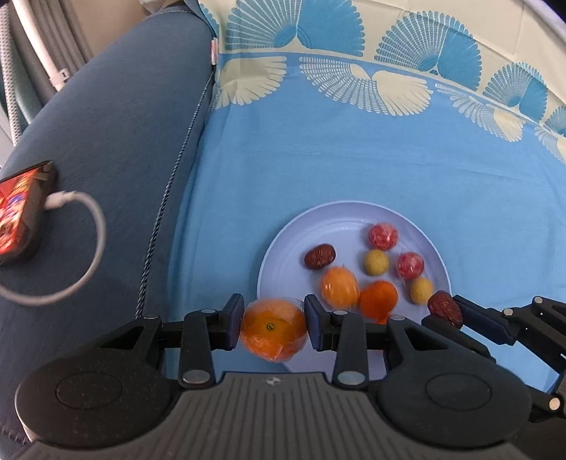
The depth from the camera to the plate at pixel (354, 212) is 27.8 centimetres.
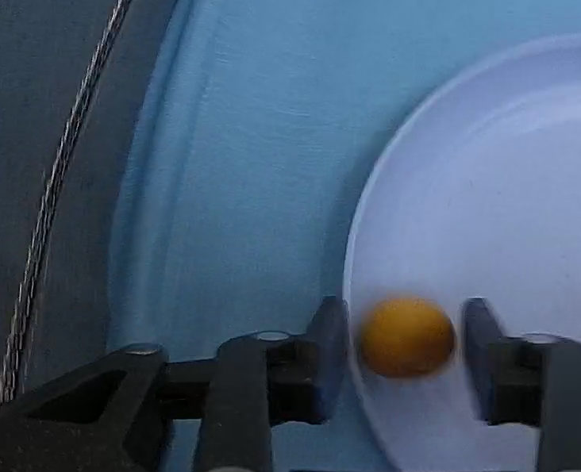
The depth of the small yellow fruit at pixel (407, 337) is 15.2 centimetres.
